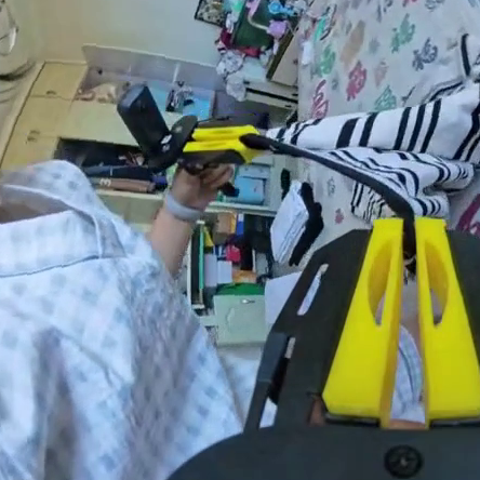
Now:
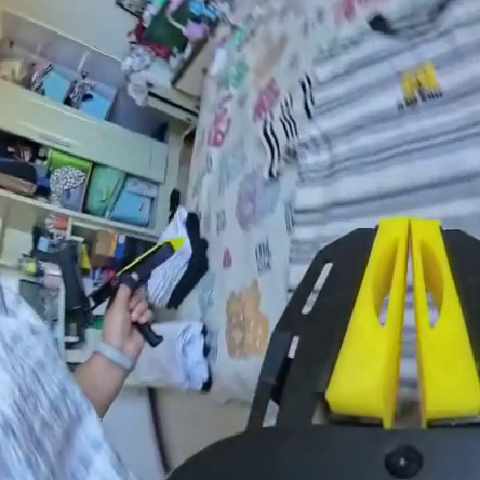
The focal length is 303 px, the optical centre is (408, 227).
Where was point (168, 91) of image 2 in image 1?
[264, 85]
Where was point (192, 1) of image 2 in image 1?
[269, 3]
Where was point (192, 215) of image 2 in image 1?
[306, 184]
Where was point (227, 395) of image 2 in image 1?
hidden
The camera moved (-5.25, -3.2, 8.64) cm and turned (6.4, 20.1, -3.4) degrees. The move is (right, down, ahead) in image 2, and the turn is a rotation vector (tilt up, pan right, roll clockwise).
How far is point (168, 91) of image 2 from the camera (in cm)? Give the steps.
Same point in image 1: (264, 85)
Lens distortion: too large to triangulate
Estimated depth ≈ 159.8 cm
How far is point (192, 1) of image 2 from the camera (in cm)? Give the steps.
Same point in image 1: (269, 3)
Lens distortion: too large to triangulate
Estimated depth ≈ 122.5 cm
